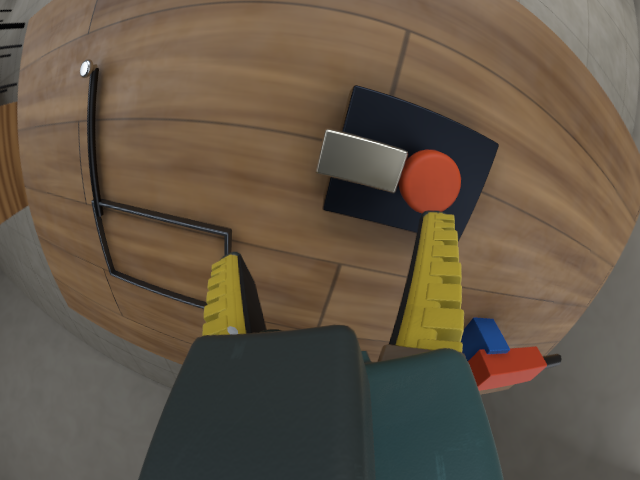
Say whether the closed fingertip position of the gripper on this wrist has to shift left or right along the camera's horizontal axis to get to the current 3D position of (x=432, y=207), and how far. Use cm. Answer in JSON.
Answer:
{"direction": "right", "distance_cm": 7.0}

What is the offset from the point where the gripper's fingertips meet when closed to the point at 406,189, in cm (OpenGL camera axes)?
(4.9, 4.0, -0.3)

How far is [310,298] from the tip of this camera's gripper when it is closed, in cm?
15.6

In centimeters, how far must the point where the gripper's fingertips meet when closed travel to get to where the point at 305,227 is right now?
9.9

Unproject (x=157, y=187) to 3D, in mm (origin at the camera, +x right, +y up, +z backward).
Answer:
(-179, 58, -219)

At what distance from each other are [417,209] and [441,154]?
4.0 centimetres

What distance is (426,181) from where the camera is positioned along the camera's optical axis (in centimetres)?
14.1

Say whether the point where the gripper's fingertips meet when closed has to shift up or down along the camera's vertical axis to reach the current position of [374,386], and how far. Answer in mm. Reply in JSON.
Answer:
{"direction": "down", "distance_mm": 23}

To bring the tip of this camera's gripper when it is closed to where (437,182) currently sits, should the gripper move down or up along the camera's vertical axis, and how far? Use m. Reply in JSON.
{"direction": "up", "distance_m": 0.045}

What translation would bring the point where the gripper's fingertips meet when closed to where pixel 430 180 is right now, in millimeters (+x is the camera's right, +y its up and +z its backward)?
(65, 46, 1)

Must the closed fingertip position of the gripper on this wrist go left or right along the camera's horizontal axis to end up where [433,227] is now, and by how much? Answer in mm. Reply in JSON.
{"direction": "right", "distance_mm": 49}

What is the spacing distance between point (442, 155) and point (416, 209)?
40 millimetres

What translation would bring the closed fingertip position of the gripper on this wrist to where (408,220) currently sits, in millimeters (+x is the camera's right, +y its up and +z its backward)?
(67, 23, -48)

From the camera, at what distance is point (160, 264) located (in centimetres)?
27.2

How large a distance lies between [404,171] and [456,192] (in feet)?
0.132

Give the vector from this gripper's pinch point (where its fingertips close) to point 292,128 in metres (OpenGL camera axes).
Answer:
(-0.030, 0.103, -0.048)

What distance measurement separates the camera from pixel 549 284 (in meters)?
0.267

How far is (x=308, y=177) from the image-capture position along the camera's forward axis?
0.212 m

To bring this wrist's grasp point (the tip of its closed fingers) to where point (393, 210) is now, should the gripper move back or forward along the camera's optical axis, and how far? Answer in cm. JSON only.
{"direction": "forward", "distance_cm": 4.4}

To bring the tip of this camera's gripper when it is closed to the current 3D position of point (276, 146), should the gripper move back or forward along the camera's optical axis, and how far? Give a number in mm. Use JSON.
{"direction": "forward", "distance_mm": 56}
